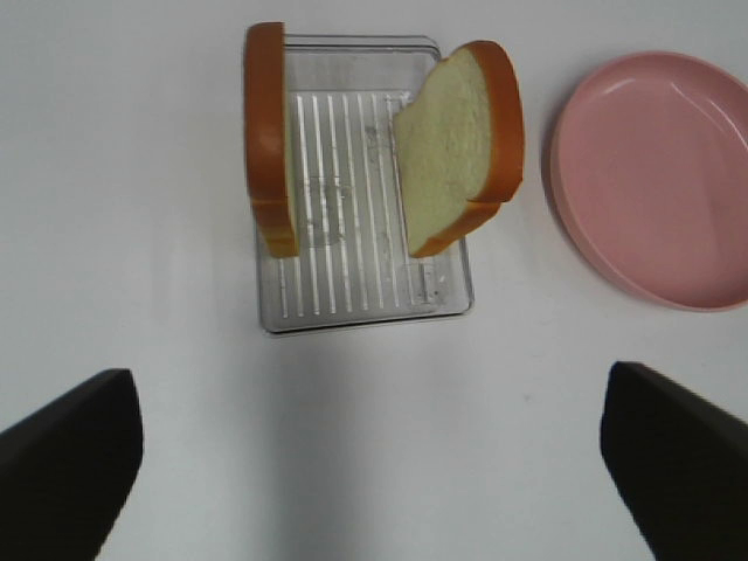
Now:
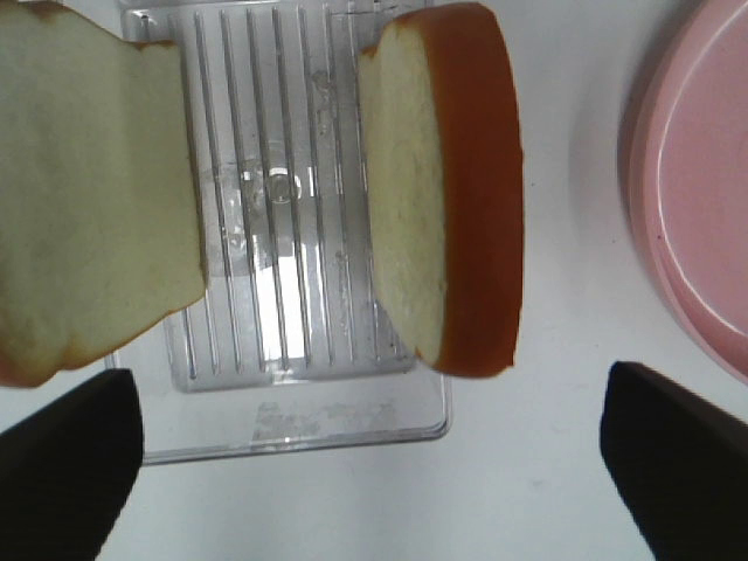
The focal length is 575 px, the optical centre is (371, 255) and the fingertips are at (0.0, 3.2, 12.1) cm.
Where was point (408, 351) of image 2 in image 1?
[431, 298]
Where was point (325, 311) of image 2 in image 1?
[375, 270]
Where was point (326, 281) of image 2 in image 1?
[375, 249]
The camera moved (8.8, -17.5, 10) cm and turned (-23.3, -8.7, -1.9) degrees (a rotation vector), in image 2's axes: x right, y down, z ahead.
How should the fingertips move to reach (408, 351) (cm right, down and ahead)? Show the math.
In image 1: (431, 298)
Lens distortion: small
Corrected for the turn = (431, 298) rotated by (23.3, 8.7, 1.9) degrees = (531, 58)
Parallax in y = 58 - 351 = -293 px
Pixels from centre = 58 - 255 = -197 px
Depth = (focal length * move down - pixels from centre * move ahead) / parallax = (575 * (-17.5) - (-197) * 10) / (-293) = (-10062.5 - (-1970)) / (-293) = -8092.5 / (-293) = 27.6 cm
Right of the camera = (x - centre x) * depth / focal length = (408 - 371) * 27.6 / 575 = 1.8 cm
Down from the camera = (y - centre y) * depth / focal length = (351 - 255) * 27.6 / 575 = 4.6 cm
Offset = (right, down, depth) - fingertips = (1.8, 4.6, 27.6) - (0.0, 3.2, 12.1) = (1.8, 1.4, 15.5) cm
Would closing now pinch that exact spot? no
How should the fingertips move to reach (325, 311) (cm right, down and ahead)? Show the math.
In image 1: (375, 270)
Lens distortion: small
Corrected for the turn = (375, 270) rotated by (23.3, 8.7, 1.9) degrees = (472, 25)
Parallax in y = 25 - 311 = -286 px
Pixels from centre = 25 - 255 = -230 px
Depth = (focal length * move down - pixels from centre * move ahead) / parallax = (575 * (-17.5) - (-230) * 10) / (-286) = (-10062.5 - (-2300)) / (-286) = -7762.5 / (-286) = 27.1 cm
Right of the camera = (x - centre x) * depth / focal length = (325 - 371) * 27.1 / 575 = -2.2 cm
Down from the camera = (y - centre y) * depth / focal length = (311 - 255) * 27.1 / 575 = 2.6 cm
Offset = (right, down, depth) - fingertips = (-2.2, 2.6, 27.1) - (0.0, 3.2, 12.1) = (-2.2, -0.6, 15.0) cm
Would closing now pinch that exact spot? no
